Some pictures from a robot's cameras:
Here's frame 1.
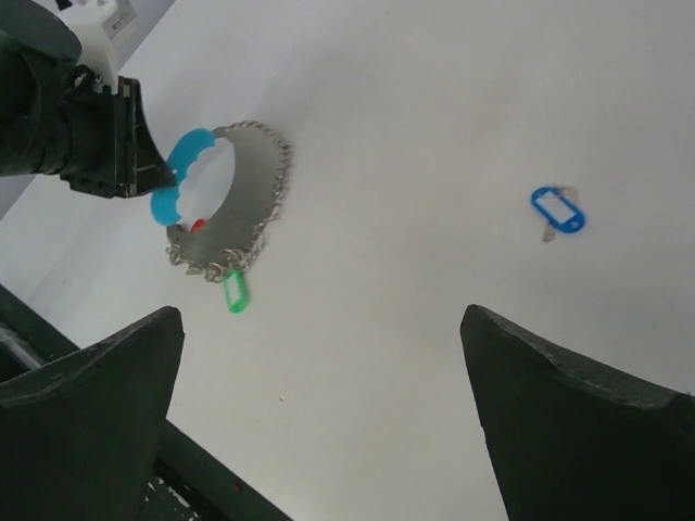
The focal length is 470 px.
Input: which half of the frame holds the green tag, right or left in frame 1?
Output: left
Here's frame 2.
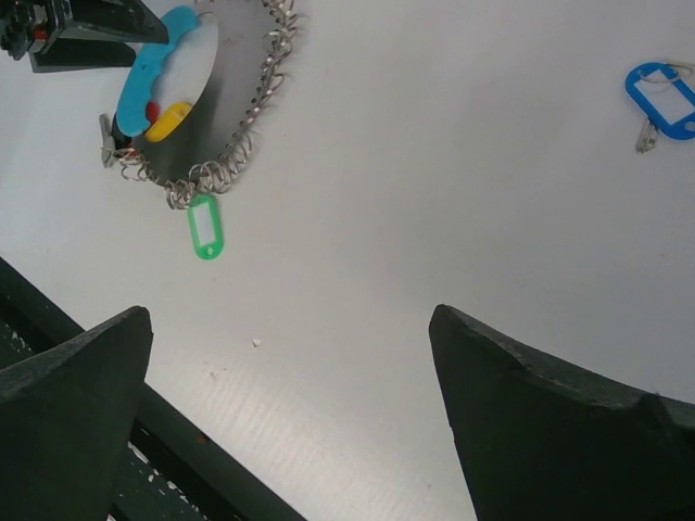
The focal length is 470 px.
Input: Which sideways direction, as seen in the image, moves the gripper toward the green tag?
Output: left
